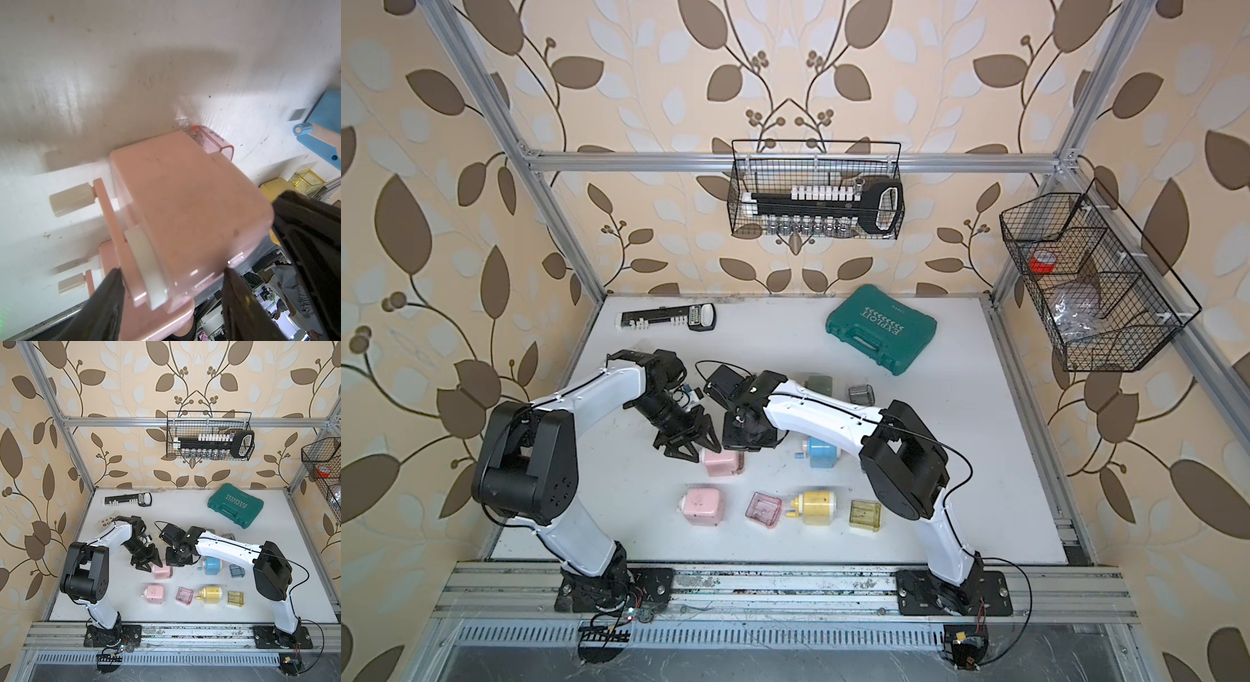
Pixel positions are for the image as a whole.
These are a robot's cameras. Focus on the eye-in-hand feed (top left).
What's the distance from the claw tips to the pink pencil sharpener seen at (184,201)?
about 0.037 metres
